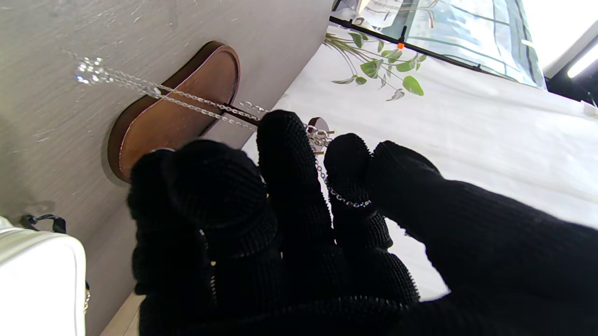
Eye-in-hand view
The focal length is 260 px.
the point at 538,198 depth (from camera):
666 mm
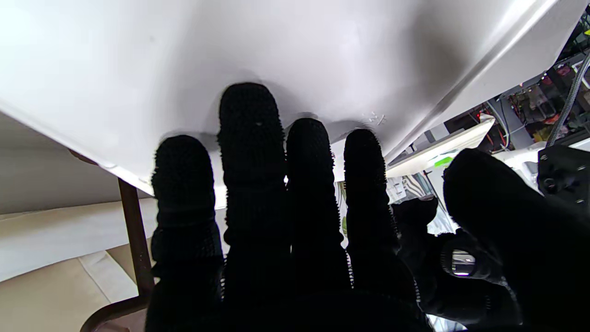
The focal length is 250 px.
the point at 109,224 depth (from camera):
402 mm
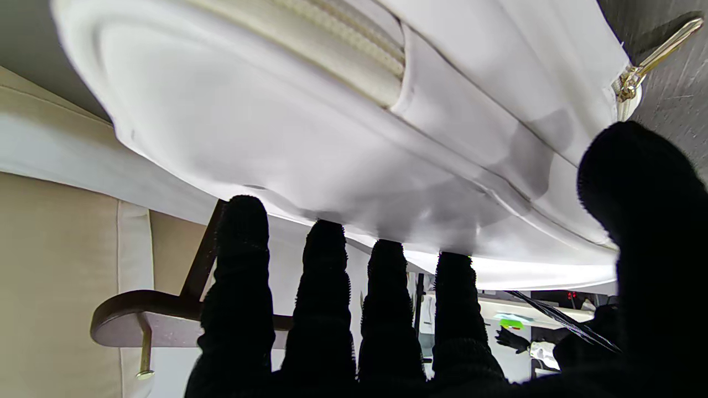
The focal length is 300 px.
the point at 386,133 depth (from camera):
91 mm
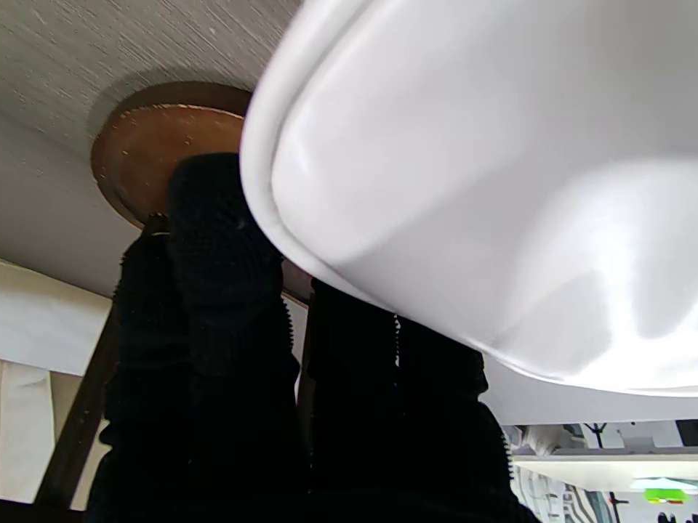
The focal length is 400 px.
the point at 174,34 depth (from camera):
138 mm
